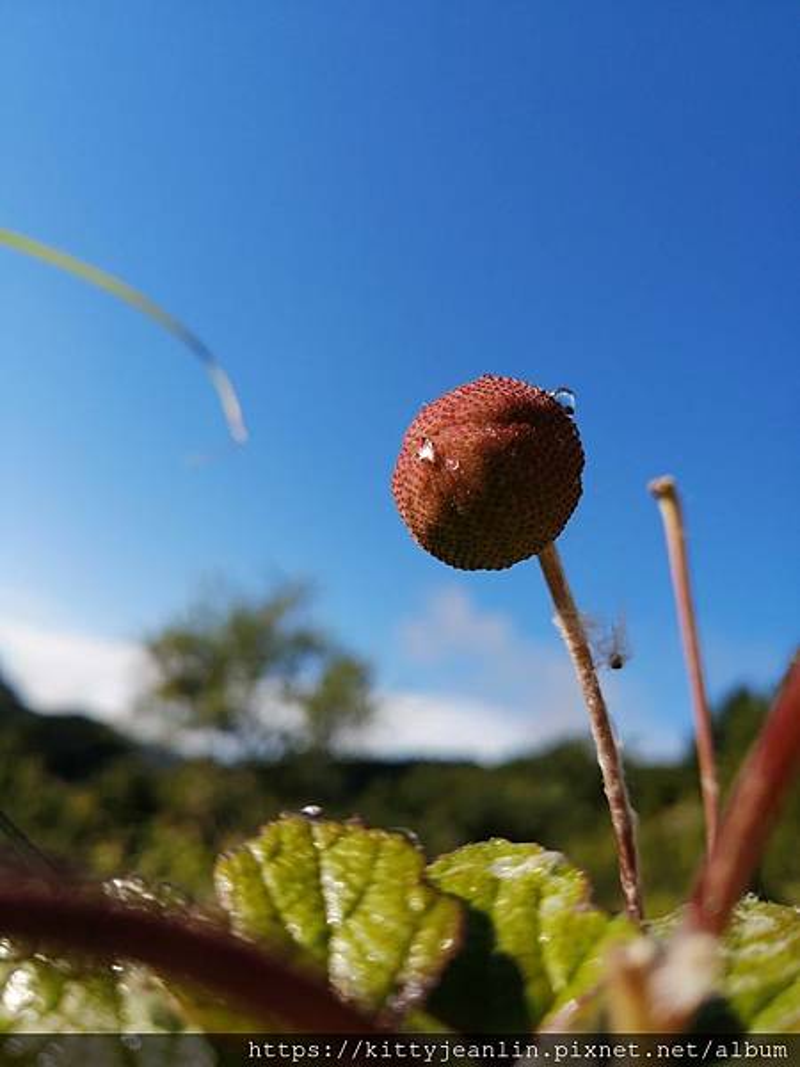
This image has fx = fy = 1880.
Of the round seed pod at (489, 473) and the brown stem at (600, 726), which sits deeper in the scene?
the round seed pod
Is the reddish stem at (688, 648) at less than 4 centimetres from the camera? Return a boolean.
false
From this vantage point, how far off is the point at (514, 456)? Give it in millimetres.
~121 millimetres
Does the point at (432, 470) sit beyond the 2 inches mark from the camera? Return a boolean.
true
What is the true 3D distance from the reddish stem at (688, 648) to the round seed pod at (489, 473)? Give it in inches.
~1.1 inches
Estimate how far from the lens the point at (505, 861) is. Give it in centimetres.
~9.9 centimetres
